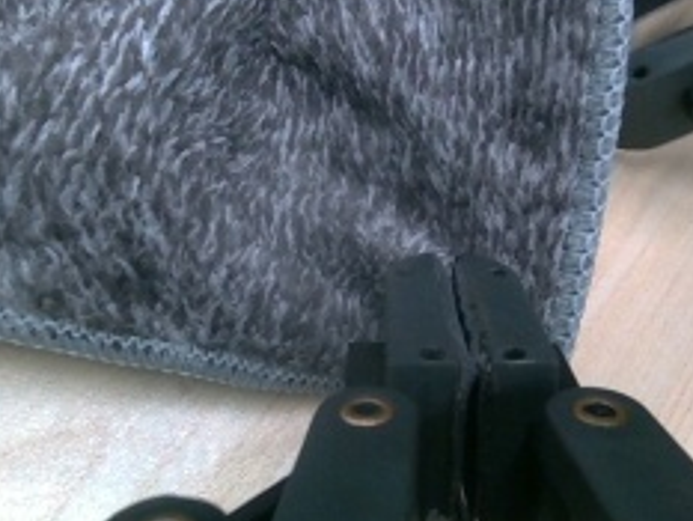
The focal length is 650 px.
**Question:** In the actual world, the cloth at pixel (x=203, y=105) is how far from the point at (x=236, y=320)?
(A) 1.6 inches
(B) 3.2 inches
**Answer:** A

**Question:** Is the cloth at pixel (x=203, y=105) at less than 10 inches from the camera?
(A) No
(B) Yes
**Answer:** B

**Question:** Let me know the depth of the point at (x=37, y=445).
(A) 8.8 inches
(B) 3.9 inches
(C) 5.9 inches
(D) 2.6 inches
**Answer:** B

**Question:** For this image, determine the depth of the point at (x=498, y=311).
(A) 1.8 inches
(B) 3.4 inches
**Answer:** B

